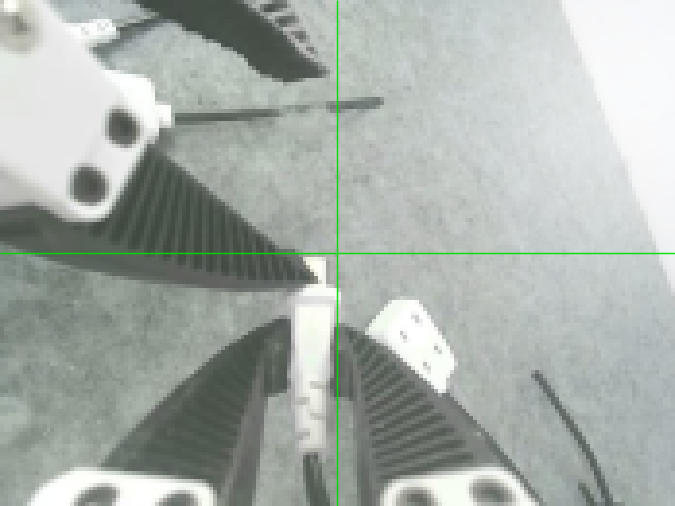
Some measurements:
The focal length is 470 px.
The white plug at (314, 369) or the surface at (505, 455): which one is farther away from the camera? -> the surface at (505, 455)
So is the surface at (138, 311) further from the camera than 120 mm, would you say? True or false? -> true
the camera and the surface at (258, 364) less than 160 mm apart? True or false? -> true
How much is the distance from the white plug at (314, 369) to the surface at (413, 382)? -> about 27 mm
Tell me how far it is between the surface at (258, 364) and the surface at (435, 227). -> about 210 mm
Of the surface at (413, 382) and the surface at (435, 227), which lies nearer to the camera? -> the surface at (413, 382)
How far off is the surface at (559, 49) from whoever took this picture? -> about 407 mm
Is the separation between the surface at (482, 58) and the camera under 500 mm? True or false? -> true
